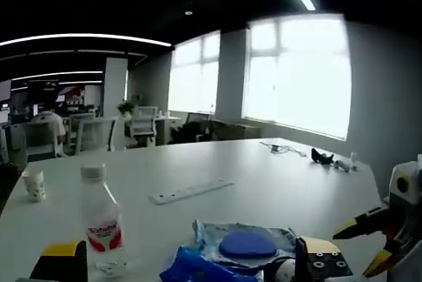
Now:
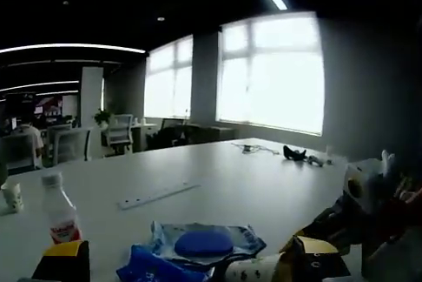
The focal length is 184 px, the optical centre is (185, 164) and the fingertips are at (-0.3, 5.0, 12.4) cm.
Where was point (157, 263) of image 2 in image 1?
[205, 266]
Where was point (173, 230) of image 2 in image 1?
[215, 230]
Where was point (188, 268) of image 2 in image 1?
[237, 271]
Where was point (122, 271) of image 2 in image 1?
[166, 274]
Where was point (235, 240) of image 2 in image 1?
[278, 243]
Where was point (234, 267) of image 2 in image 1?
[284, 271]
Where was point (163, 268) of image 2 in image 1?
[212, 271]
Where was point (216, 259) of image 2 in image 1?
[263, 262]
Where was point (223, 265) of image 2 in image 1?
[272, 268]
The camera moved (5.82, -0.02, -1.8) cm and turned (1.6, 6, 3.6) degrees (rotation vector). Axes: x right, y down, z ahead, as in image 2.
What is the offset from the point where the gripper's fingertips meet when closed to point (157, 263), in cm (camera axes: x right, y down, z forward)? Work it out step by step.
Match in image 1: (205, 266)
Lens distortion: too large to triangulate
Estimated depth ≈ 25.2 cm
Right of the camera ≈ -4.3 cm
Down from the camera ≈ 15.2 cm
From the fingertips = (right, down, depth) − fingertips = (-4.3, 15.2, 25.2) − (-0.3, 5.0, 12.4) = (-4.0, 10.2, 12.8) cm
Is that point where the fingertips would close? no
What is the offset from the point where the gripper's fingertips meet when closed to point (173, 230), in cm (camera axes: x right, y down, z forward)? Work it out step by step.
Match in image 1: (215, 230)
Lens distortion: too large to triangulate
Estimated depth ≈ 37.0 cm
Right of the camera ≈ -2.5 cm
Down from the camera ≈ 13.9 cm
From the fingertips = (right, down, depth) − fingertips = (-2.5, 13.9, 37.0) − (-0.3, 5.0, 12.4) = (-2.2, 8.9, 24.6) cm
Is that point where the fingertips would close? no
